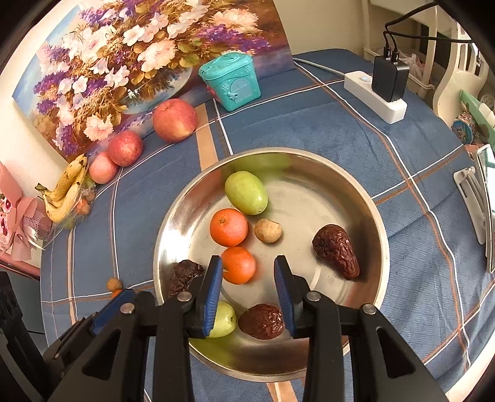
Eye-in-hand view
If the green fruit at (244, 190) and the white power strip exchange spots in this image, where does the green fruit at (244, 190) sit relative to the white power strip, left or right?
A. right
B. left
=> A
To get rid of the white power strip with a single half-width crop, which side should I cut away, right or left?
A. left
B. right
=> B
